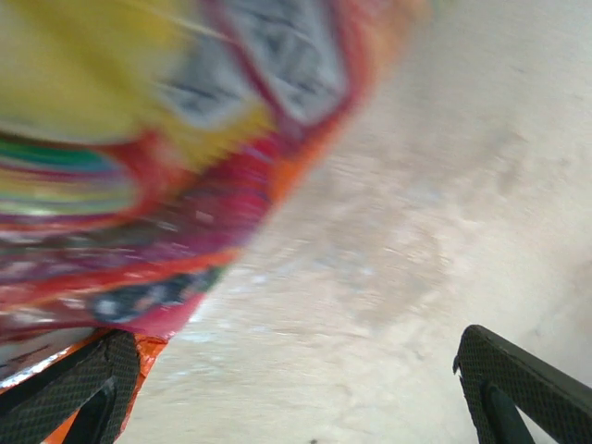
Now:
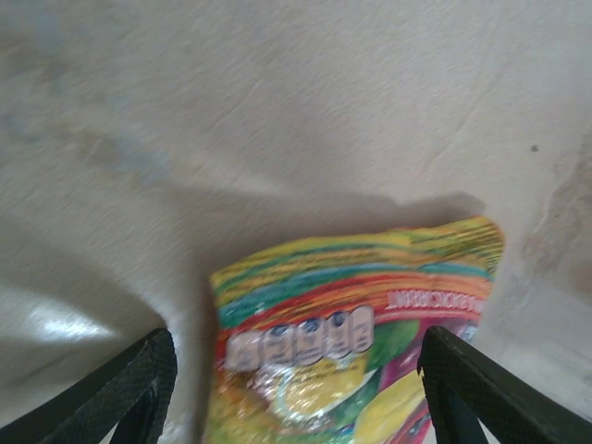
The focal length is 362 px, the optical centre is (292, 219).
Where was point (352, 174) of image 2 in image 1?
out of view
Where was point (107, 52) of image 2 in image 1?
out of view
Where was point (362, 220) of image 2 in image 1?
out of view
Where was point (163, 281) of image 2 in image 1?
out of view
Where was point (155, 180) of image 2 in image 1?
out of view
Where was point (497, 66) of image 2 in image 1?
out of view
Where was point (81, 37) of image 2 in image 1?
out of view
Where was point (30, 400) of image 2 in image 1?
out of view
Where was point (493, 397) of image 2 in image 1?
on the gripper
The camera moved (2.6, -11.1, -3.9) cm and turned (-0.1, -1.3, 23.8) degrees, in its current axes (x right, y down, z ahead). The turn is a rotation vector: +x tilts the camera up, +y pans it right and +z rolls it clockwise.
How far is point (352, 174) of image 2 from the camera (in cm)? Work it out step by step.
In image 1: out of view, so can't triangulate
Depth by eye ~ 11.2 cm
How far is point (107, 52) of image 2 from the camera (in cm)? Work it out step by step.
In image 1: out of view, so can't triangulate
Depth by eye ~ 6.7 cm
